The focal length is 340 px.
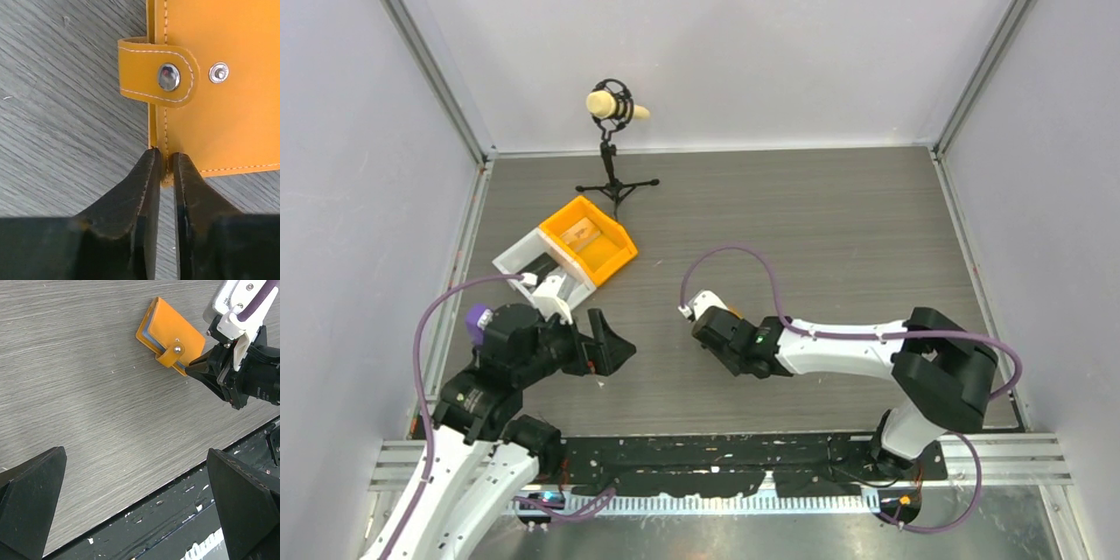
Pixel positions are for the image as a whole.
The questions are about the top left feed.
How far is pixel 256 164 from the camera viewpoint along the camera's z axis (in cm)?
14.9

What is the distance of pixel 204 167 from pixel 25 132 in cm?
8.0

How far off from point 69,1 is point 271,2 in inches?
3.14

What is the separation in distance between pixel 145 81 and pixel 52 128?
54 mm

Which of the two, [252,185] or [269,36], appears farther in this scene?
[252,185]

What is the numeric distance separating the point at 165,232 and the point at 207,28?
0.370 feet

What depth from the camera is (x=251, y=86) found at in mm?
134

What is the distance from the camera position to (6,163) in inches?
6.29

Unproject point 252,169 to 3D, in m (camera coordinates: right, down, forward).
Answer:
(0.050, 0.013, 0.149)

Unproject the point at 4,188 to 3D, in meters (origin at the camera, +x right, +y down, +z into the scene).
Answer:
(-0.062, 0.022, 0.164)

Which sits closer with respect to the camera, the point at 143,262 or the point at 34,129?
the point at 143,262

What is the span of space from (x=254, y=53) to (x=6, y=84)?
0.103 metres

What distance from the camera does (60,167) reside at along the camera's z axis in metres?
0.164

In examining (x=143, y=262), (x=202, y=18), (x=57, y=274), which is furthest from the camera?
(x=202, y=18)

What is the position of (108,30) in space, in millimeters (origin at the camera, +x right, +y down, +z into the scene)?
(-13, -46, 143)

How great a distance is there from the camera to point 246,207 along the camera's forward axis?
0.188 meters

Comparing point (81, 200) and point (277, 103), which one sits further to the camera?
point (81, 200)

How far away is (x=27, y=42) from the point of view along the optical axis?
14.1 centimetres

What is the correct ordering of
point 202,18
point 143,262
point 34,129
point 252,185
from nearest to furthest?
1. point 143,262
2. point 202,18
3. point 34,129
4. point 252,185

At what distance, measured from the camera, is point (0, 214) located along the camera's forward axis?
6.65 inches

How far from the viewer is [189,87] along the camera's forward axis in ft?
0.379

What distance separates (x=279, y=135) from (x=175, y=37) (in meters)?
0.064

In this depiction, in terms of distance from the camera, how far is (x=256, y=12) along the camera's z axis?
12.3cm
